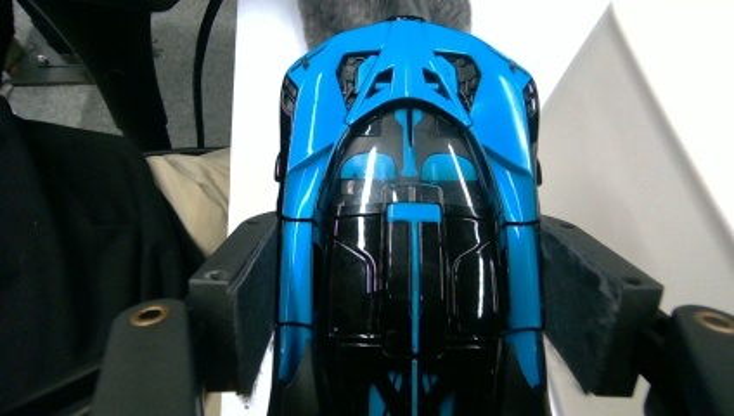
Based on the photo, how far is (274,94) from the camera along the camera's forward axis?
30.8 centimetres

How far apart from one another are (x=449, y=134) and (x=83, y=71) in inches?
56.62

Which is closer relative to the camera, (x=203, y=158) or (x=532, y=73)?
(x=532, y=73)

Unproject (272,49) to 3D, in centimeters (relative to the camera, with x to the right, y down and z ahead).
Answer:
(-8.3, -13.9, 33.0)

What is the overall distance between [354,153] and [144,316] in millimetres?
51

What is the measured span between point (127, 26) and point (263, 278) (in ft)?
1.364

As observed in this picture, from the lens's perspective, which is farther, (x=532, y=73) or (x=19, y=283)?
(x=532, y=73)

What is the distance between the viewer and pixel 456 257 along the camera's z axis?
0.256 ft

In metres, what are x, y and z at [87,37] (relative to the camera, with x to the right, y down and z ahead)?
(-0.275, -0.168, 0.368)

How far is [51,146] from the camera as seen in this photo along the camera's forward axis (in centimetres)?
32.5

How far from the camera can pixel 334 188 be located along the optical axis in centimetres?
8.3

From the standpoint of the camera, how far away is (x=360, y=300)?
76mm

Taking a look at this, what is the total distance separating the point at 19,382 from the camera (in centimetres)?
22.5

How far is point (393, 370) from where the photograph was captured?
73 mm

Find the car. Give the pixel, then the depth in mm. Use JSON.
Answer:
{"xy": [407, 130], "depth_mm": 85}

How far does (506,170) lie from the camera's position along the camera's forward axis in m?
0.084

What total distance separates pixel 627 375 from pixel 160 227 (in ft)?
1.086

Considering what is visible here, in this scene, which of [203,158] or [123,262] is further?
[203,158]
